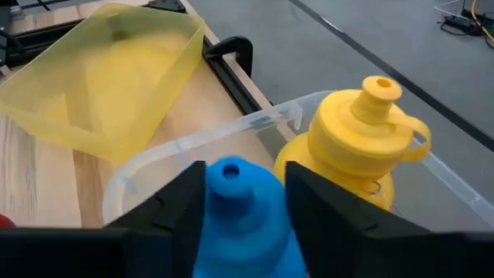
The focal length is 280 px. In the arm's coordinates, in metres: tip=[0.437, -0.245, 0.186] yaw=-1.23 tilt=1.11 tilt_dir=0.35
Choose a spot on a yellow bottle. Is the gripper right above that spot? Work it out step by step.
Yellow bottle: pixel (356, 150)
Spot straight below the gripper: (246, 173)
Offset right in the picture ≈ 0.052 m
Offset up in the picture ≈ 0.018 m
Picture right, in the arm's axes = (cos(yaw), sin(yaw)) = (cos(-1.23), sin(-1.23)) = (0.334, -0.942)
Picture up, in the arm's axes = (-sin(yaw), cos(yaw)) = (0.942, 0.334)
Move = offset right × picture right + offset up × picture up = 0.052 × (0.334, -0.942) + 0.018 × (0.942, 0.334) = (0.034, -0.043) m
Target = tip + move = (0.437, -0.245) + (0.034, -0.043) = (0.471, -0.288) m
Distance to move = √(0.034² + (-0.043)²) = 0.055 m
Lined up (within 0.02 m)? 0.055 ≥ 0.02, so no
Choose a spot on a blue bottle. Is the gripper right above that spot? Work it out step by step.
Blue bottle: pixel (240, 219)
Spot straight below the gripper: (246, 173)
Offset right in the picture ≈ -0.004 m
Offset up in the picture ≈ -0.019 m
Picture right, in the arm's axes = (cos(yaw), sin(yaw)) = (cos(-1.23), sin(-1.23)) = (0.334, -0.942)
Picture up, in the arm's axes = (-sin(yaw), cos(yaw)) = (0.942, 0.334)
Move = offset right × picture right + offset up × picture up = -0.004 × (0.334, -0.942) + (-0.019) × (0.942, 0.334) = (-0.019, -0.003) m
Target = tip + move = (0.437, -0.245) + (-0.019, -0.003) = (0.418, -0.248) m
Distance to move = √((-0.019)² + (-0.003)²) = 0.019 m
Lined up (within 0.02 m)? 0.019 < 0.02, so yes
